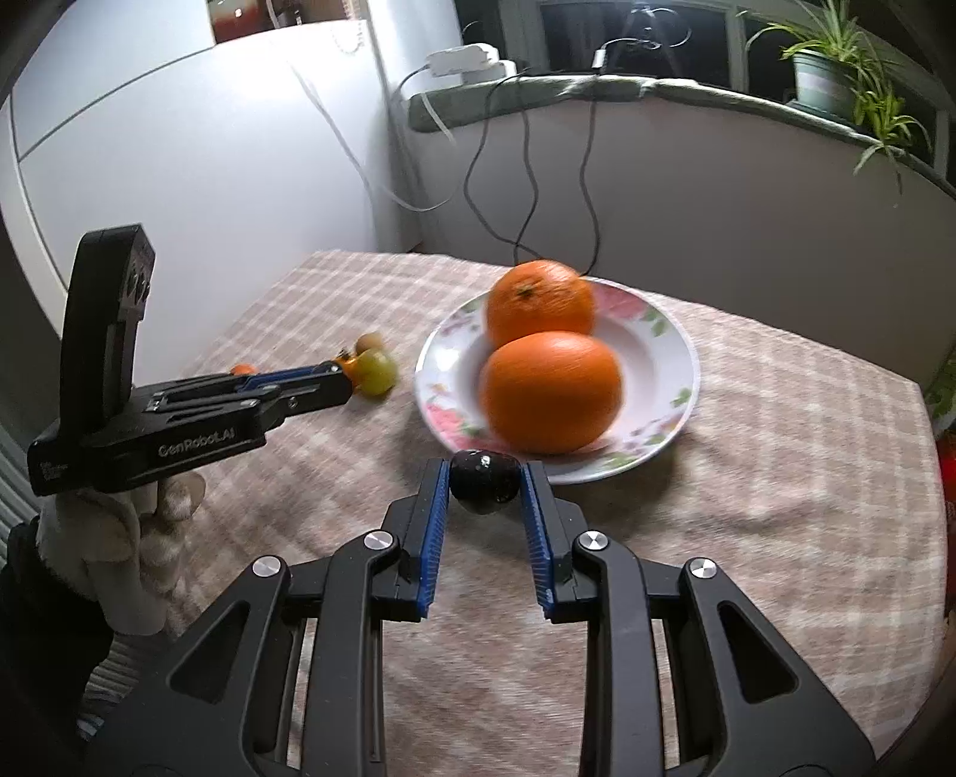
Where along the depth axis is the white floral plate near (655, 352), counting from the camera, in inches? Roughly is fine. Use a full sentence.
Relative to the camera, the white floral plate near (655, 352) sits at a depth of 9 inches.

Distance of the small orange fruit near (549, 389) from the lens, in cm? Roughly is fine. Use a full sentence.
The small orange fruit near (549, 389) sits 17 centimetres from the camera.

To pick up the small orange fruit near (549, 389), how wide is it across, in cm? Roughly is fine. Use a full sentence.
The real width of the small orange fruit near (549, 389) is roughly 7 centimetres.

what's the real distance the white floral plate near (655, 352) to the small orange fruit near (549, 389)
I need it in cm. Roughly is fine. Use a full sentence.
Measured in 3D, the distance from the white floral plate near (655, 352) to the small orange fruit near (549, 389) is 11 centimetres.

